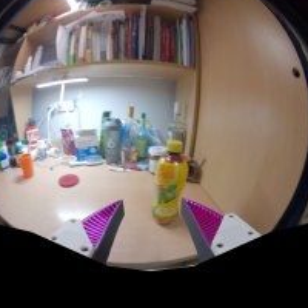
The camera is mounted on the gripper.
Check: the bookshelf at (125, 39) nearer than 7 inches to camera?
No
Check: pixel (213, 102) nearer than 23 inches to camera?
Yes
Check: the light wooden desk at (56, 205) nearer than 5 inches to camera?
No
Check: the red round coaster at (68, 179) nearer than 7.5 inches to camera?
No
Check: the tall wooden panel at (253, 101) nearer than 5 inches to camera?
No
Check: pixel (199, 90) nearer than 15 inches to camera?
No
